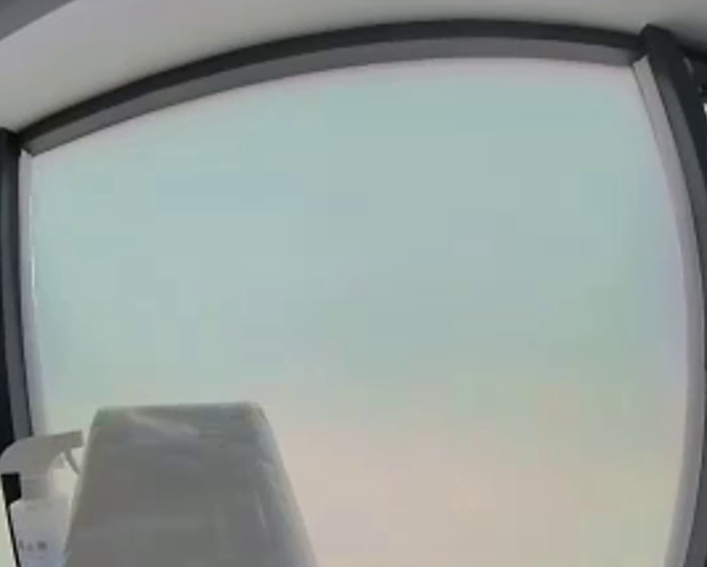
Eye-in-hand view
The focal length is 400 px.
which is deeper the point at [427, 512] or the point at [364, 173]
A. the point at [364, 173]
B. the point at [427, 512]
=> A
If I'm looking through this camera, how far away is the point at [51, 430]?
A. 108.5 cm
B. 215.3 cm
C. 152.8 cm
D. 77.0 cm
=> D
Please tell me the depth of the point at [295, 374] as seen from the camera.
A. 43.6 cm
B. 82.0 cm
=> B
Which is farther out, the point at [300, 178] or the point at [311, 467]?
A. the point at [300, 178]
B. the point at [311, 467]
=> A
